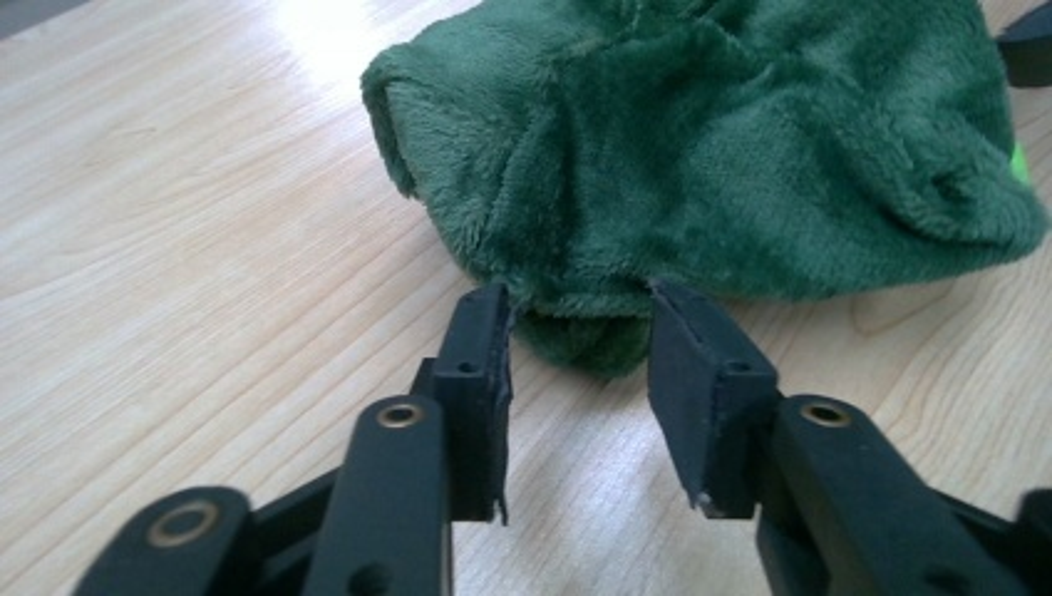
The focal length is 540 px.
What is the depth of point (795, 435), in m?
0.064
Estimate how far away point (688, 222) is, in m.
0.120
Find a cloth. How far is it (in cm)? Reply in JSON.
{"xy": [695, 137], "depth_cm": 13.7}
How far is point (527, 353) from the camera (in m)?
0.151
